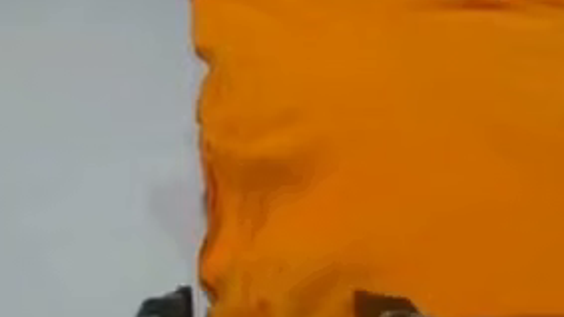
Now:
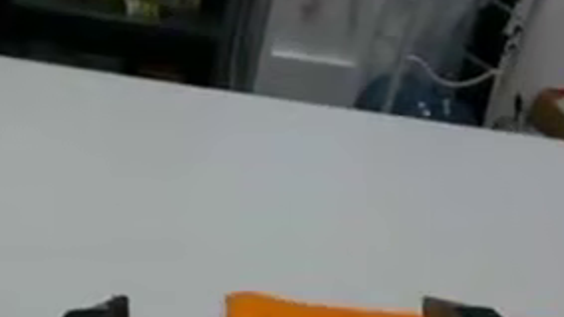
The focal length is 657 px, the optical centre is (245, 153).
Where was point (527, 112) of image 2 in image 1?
hidden
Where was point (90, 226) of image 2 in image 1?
[91, 25]
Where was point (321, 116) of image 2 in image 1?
out of view
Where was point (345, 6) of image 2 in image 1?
out of view
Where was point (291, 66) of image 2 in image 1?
out of view
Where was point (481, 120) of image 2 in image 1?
hidden
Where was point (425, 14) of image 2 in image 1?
out of view
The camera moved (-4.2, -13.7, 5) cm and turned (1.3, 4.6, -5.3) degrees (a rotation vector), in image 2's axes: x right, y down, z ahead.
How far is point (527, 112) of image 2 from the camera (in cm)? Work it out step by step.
Match in image 1: hidden, so can't triangulate
Depth by eye ≈ 235.1 cm
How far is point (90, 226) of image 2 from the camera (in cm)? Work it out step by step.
Match in image 1: (91, 25)
Lens distortion: small
With the camera's turn undone = (91, 25) rotated by (-1.3, -4.6, 5.3) degrees = (47, 21)
Disparity in y = 21 - 226 = -205 px
Pixels from centre = 21 - 153 = -132 px
Depth = (focal length × move down - pixels from centre × move ahead) / disparity = (657 × (-13.7) - (-132) × 5) / (-205) = (-9000.9 - (-660)) / (-205) = -8340.9 / (-205) = 40.7 cm
